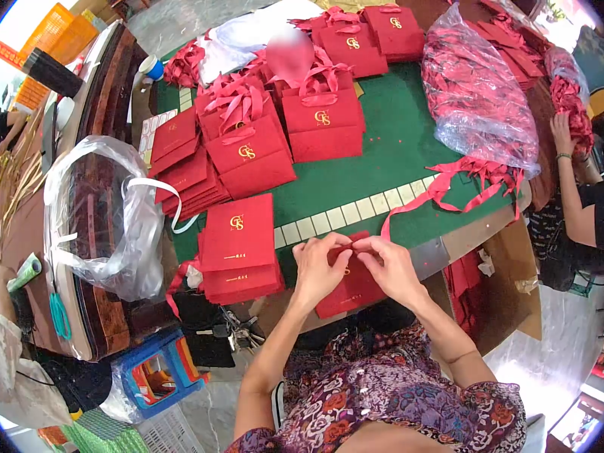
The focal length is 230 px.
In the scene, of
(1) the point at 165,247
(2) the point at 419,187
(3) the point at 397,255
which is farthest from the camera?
(1) the point at 165,247

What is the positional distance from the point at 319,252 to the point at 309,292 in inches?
2.43

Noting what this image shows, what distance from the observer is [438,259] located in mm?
421

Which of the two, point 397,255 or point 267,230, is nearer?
point 397,255

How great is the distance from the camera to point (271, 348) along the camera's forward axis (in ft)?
1.113

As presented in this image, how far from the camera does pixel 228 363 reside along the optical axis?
0.455 meters

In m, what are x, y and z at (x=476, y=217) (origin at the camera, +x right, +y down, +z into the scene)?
(0.386, -0.018, 0.410)

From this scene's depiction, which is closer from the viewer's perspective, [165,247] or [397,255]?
[397,255]

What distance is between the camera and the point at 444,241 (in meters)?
0.417

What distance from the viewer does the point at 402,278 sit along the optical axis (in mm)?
319

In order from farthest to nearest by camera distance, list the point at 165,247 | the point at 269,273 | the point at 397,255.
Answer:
the point at 165,247 → the point at 269,273 → the point at 397,255

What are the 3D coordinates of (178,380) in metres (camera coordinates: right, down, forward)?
(-0.523, 0.662, 0.729)

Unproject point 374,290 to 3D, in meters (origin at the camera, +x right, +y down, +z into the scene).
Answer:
(0.141, 0.125, 0.426)

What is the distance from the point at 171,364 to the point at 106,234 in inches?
27.10

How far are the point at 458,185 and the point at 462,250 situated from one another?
0.460 ft

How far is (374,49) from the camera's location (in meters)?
0.413

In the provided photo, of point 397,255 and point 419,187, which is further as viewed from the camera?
point 419,187

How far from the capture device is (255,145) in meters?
0.419

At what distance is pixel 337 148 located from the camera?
442 mm

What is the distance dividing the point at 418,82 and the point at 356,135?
268 mm

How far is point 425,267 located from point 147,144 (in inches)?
30.21

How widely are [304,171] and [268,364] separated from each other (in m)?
0.367

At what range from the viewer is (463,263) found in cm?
70.2
